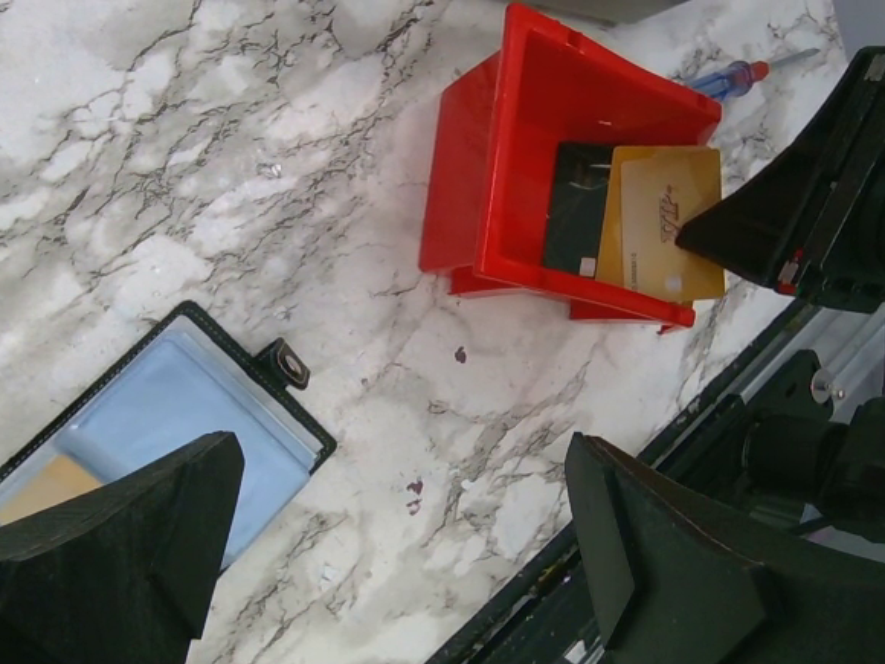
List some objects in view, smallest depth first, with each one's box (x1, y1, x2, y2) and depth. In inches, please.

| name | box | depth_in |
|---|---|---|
| red plastic bin | [420, 5, 722, 327] | 10.2 |
| blue screwdriver | [685, 49, 819, 102] | 16.3 |

